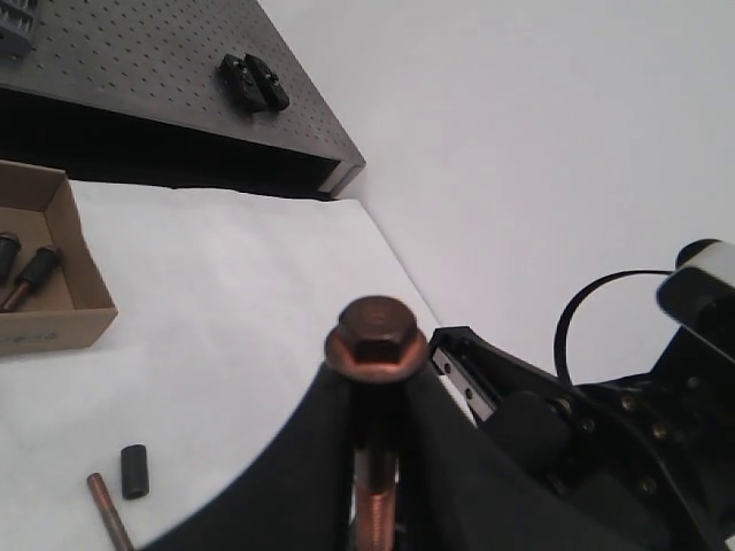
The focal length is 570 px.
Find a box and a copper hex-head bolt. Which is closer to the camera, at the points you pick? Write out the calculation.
Box: pixel (35, 192), depth ≈ 49.5 cm
Copper hex-head bolt: pixel (376, 347), depth ≈ 10.1 cm
Depths: 10.1 < 49.5
Answer: copper hex-head bolt
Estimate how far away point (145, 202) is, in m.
0.62
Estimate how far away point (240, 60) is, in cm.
82.0
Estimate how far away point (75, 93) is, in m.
0.56
